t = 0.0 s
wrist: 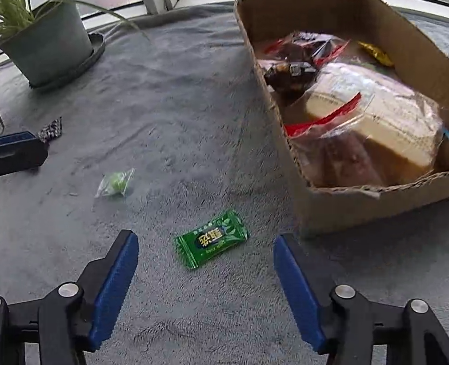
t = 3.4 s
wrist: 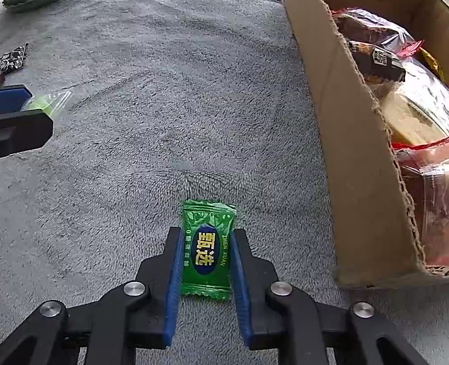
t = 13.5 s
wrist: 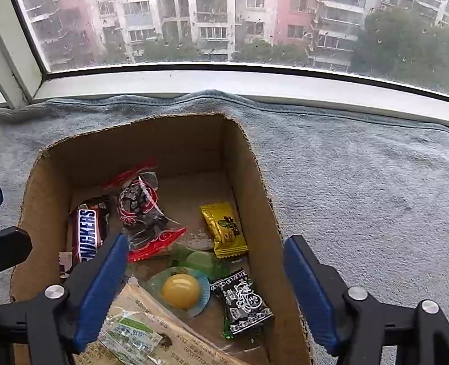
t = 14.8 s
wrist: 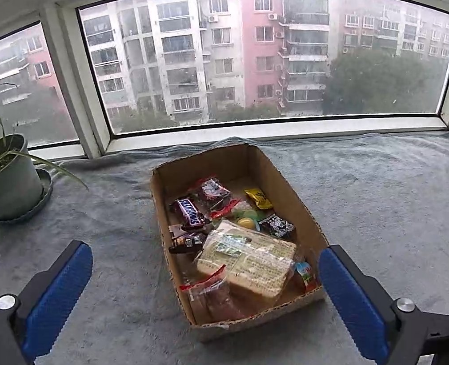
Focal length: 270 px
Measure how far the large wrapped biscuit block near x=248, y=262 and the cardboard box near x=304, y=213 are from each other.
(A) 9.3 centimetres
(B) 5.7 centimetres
(A) 9.3 centimetres
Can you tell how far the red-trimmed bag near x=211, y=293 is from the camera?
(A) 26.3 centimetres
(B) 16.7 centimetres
(A) 26.3 centimetres
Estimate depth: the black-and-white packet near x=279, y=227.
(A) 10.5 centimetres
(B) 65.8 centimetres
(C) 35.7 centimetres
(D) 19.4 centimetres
(C) 35.7 centimetres
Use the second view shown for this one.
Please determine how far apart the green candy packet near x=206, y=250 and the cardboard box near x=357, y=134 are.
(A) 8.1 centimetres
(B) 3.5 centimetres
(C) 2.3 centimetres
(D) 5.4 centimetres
(A) 8.1 centimetres
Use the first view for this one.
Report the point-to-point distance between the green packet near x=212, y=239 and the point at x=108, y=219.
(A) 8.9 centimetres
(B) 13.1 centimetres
(A) 8.9 centimetres
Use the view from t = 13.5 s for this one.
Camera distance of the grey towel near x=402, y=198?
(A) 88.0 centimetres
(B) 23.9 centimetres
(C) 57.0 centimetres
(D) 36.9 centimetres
(B) 23.9 centimetres
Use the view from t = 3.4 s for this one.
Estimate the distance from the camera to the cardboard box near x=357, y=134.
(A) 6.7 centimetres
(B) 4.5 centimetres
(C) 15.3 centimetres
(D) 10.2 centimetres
(D) 10.2 centimetres
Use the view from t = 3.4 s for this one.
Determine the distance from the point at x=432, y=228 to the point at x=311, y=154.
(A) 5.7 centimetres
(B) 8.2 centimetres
(B) 8.2 centimetres
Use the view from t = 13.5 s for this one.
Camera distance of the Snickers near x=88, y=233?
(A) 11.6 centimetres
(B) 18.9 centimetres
(B) 18.9 centimetres
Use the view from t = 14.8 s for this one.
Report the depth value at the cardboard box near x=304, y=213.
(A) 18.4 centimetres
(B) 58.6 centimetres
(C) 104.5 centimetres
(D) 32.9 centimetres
(D) 32.9 centimetres
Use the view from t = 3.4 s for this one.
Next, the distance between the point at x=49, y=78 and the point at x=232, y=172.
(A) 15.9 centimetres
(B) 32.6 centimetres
(A) 15.9 centimetres
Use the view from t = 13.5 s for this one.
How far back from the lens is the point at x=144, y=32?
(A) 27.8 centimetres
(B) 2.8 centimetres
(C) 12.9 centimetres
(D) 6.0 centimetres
(A) 27.8 centimetres
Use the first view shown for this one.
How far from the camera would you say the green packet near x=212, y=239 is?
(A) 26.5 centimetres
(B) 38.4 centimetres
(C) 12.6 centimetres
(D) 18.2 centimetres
(D) 18.2 centimetres
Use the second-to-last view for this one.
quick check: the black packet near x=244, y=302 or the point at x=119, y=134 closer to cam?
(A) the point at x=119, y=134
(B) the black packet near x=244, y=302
(B) the black packet near x=244, y=302
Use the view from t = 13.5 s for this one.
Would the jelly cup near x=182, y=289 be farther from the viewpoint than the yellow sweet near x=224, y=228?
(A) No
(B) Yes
(A) No
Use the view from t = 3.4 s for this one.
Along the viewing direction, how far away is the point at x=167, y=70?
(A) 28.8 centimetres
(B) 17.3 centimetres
(B) 17.3 centimetres
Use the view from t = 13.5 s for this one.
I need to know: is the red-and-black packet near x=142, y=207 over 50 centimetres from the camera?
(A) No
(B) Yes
(A) No
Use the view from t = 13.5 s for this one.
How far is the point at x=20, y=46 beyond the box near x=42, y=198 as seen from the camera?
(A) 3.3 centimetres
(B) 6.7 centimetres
(B) 6.7 centimetres
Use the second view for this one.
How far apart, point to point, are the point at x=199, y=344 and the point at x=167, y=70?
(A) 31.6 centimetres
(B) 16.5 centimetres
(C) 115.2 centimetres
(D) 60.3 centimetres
(B) 16.5 centimetres
